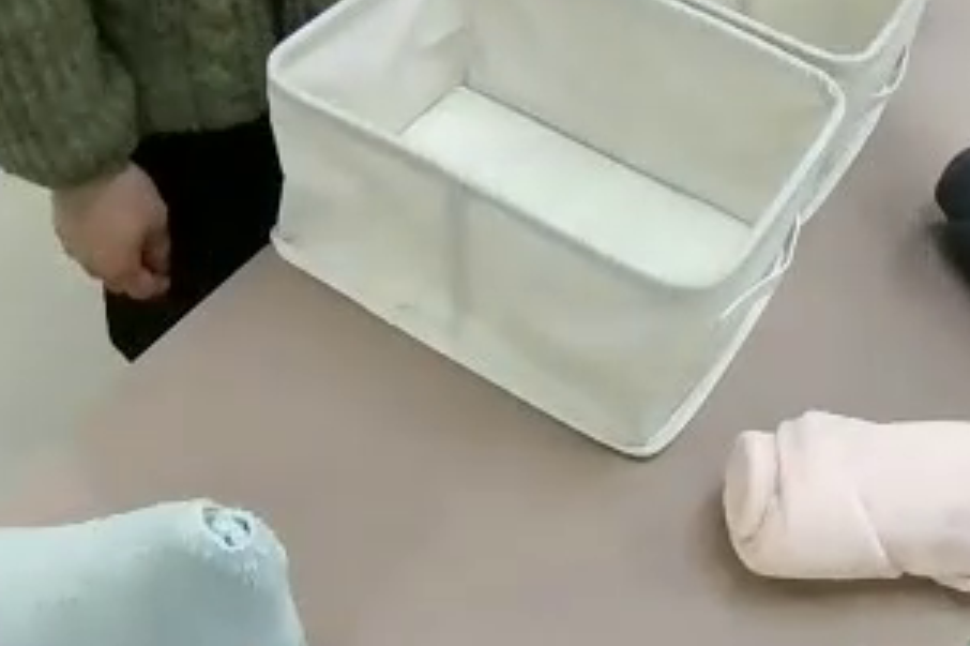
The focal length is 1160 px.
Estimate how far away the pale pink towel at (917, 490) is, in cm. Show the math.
Real span ≈ 8.0 cm
Edge pixels: (912, 573), (922, 422)
Span in the image = √((922 - 912)² + (573 - 422)²) = 151 px
Distance from the camera = focal length · real span / span in the image = 1160 · 8.0 / 151 = 61.5 cm
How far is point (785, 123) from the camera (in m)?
0.699
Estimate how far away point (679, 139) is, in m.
0.755
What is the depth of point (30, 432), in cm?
162.3
